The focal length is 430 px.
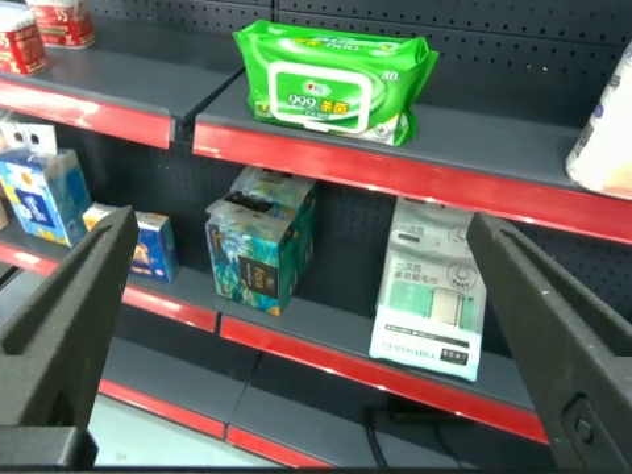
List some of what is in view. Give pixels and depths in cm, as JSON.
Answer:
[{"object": "green wipes pack", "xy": [333, 79], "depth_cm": 45.5}]

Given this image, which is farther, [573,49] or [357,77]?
[573,49]

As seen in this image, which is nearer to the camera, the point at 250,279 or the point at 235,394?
the point at 250,279

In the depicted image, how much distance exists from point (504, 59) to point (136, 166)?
0.707 metres

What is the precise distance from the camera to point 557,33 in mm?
633

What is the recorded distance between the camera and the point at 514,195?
1.551 feet

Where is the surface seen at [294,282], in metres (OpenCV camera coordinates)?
(-0.042, 0.085, 0.810)

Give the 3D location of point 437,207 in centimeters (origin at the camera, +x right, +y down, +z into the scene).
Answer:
(22.3, -5.5, 83.2)

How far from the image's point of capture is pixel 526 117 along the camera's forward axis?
0.576m

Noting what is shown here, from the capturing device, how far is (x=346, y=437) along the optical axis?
3.222ft

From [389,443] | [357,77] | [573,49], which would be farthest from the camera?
[389,443]

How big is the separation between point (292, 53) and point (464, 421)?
928mm

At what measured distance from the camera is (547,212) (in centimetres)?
46.9

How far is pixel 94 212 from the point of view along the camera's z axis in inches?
29.08

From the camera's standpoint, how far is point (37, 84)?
550 millimetres

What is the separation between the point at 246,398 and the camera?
101.2 cm

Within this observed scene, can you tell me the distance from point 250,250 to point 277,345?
0.609 ft

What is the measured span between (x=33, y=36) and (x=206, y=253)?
0.470m
